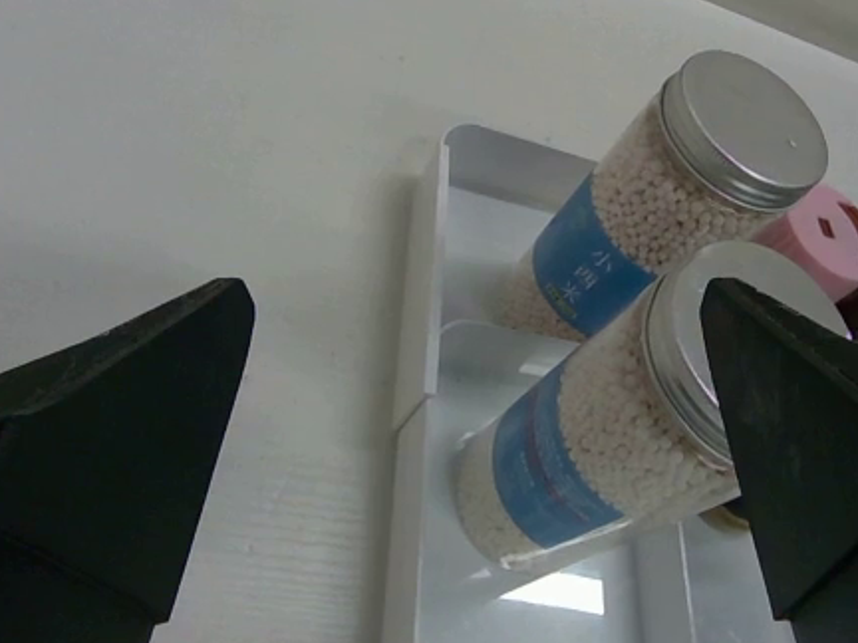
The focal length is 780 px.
How much lateral travel brings the tool tip in line with the shiny silver cap at (x=739, y=126) in cm? Format: JSON Count left as positive.
=> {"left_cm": -8.1}
How far do the arm's fingertips sit from the white plastic tray at (x=668, y=606) in cm? Format: JSON
=> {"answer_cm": 19.9}
How far is it, along the gripper's heading, from the fingertips to the shiny silver cap at (x=739, y=126) in cm? Format: JSON
=> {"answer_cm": 9.3}
